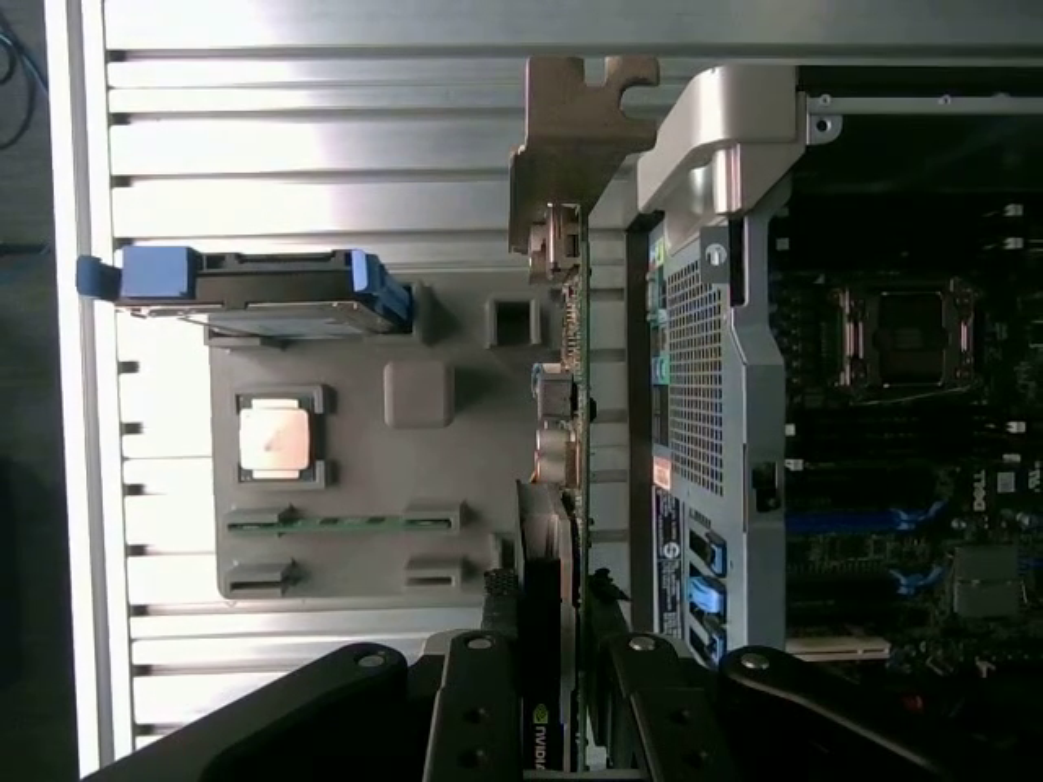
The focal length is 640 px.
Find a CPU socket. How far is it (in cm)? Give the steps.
Location: (906, 329)
Edge pixels: (841, 339), (973, 334)
Span in the image = sqrt((973 - 841)**2 + (339 - 334)**2) = 132 px
Real span ~ 8.6 cm
Depth = focal length * real span / span in the image = 640 * 8.6 / 132 = 41.7 cm
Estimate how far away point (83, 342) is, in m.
0.41
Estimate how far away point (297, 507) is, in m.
0.41
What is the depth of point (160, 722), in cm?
42.3
